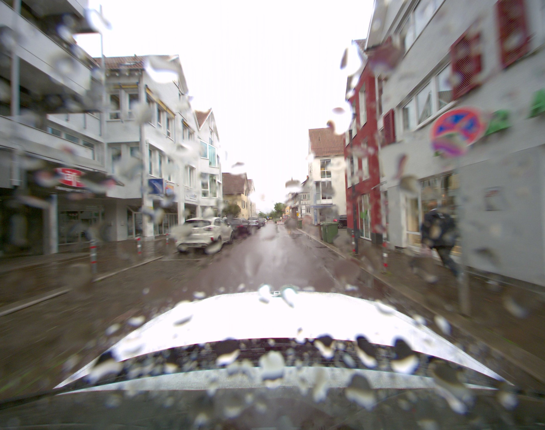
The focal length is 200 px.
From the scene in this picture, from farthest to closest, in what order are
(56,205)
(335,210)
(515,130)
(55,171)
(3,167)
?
(335,210)
(56,205)
(55,171)
(3,167)
(515,130)

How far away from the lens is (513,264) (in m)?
3.60

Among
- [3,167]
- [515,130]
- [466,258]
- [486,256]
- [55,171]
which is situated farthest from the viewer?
[55,171]

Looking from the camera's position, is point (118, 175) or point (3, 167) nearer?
point (3, 167)

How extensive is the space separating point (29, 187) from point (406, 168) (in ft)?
38.0

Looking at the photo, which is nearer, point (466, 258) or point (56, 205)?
point (466, 258)

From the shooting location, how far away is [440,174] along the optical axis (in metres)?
5.43

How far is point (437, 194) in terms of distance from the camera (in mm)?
6459

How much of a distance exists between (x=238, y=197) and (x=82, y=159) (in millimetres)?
31630

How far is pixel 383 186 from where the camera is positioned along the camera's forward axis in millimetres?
9026

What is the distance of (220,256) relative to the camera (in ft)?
26.0

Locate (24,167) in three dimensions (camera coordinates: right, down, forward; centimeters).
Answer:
(-740, -135, 599)

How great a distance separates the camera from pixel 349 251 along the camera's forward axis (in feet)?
25.5

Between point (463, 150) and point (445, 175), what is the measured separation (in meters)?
1.10

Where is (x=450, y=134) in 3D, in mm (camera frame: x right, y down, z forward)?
(2562, -1160, 2999)

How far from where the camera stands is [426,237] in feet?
14.6

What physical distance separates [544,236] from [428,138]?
7.96ft

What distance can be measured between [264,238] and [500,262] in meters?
11.2

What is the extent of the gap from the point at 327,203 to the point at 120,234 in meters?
22.3

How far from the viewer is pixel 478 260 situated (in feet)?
14.0

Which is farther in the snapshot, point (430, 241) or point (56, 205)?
point (56, 205)

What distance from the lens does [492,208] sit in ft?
12.8

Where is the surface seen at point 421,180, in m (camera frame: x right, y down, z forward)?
(4.57, -1.02, 6.41)
